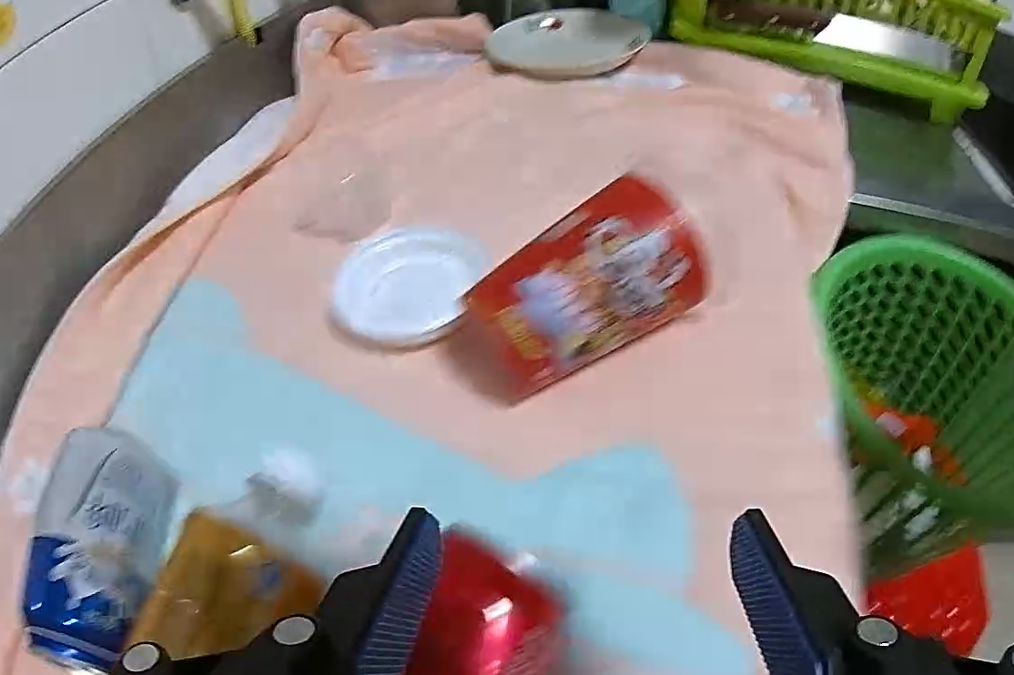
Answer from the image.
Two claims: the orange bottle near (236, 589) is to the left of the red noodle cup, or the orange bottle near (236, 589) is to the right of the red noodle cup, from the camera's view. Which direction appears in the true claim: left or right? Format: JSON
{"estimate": "left"}
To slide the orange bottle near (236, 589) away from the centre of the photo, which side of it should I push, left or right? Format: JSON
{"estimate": "right"}
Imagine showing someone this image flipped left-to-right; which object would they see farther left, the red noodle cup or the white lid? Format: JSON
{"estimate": "the red noodle cup"}
